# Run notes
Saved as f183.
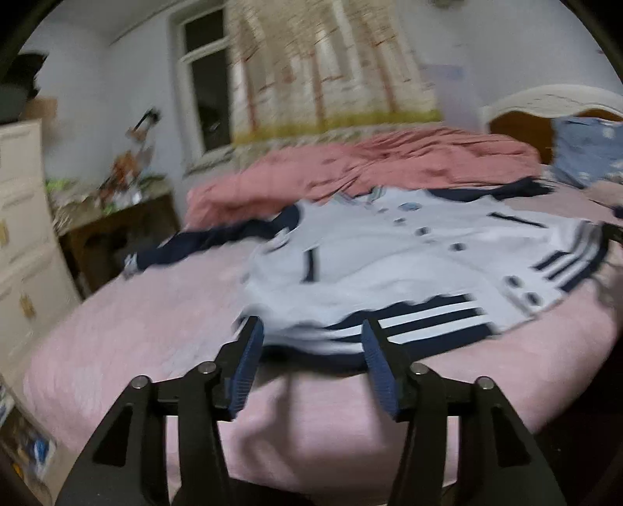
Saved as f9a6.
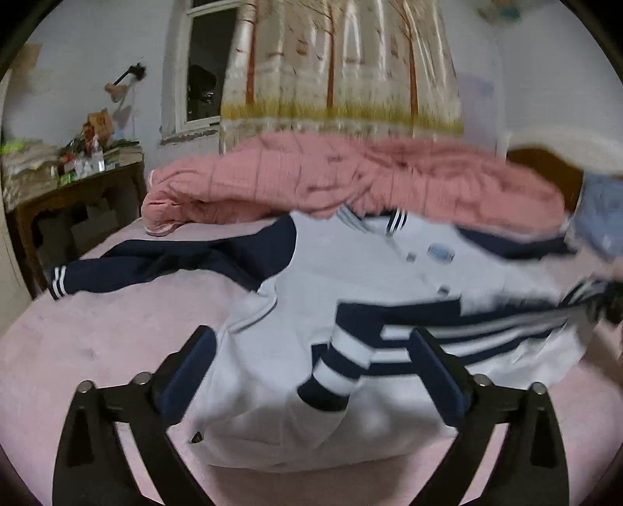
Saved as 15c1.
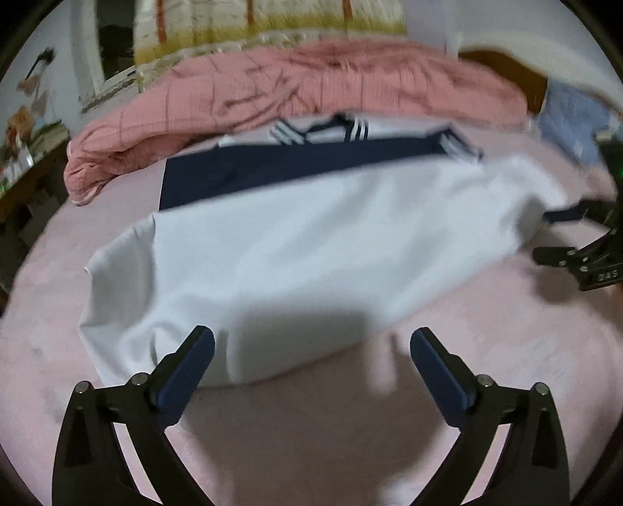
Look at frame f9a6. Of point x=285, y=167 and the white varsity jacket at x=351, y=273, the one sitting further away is point x=285, y=167.
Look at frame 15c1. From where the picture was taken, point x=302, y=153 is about 30.3 centimetres away.
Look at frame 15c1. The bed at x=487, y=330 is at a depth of 13.4 centimetres.
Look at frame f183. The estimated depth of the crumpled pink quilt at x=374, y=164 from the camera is 87.9 centimetres.
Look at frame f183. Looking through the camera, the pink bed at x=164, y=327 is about 25.9 centimetres away.
